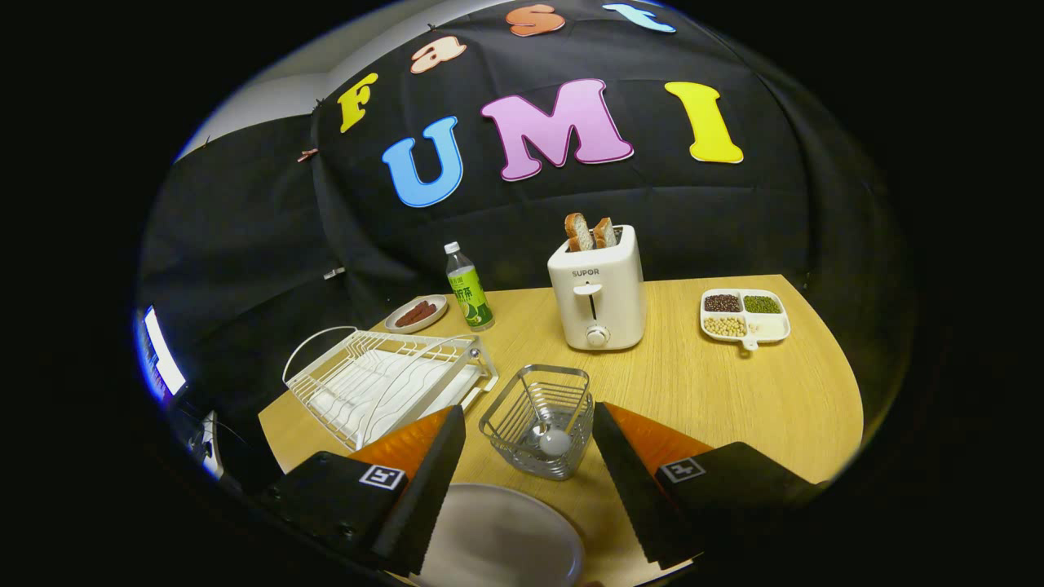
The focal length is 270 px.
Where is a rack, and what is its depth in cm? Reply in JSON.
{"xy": [386, 377], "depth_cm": 43.1}
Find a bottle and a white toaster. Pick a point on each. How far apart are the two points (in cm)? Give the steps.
Bottle: at (462, 274), depth ≈ 48.7 cm
White toaster: at (596, 275), depth ≈ 31.7 cm
Gap in the image plane ≈ 20.9 cm
Depth gap = 48.7 - 31.7 = 17.0 cm
Straight-line distance = √(gap in the image plane² + depth gap²) = √(20.9² + 17.0²) = 26.9 cm
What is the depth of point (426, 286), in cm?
92.7
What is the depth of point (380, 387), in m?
0.40
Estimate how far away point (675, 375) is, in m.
0.28
